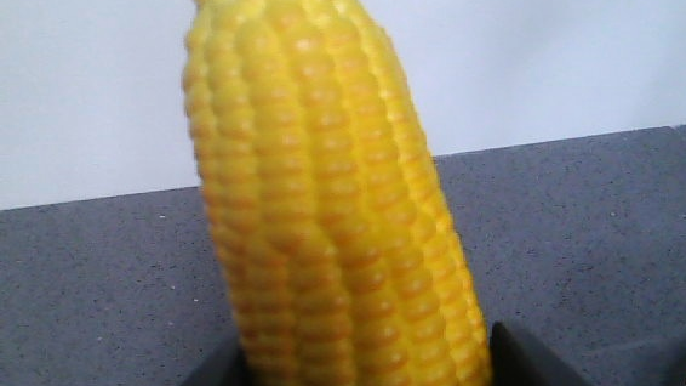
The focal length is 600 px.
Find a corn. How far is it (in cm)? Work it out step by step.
Position in the image: (359, 317)
Edges: (224, 272), (450, 217)
Size in the image = √((450 − 224)² + (272 − 217)²) = 233 px
Real size ≈ 3.9 cm
Distance = focal length × real size / size in the image = 600 × 3.9 / 233 = 10.0 cm
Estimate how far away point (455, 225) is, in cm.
58.4
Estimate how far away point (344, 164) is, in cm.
9.0
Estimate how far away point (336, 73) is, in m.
0.090
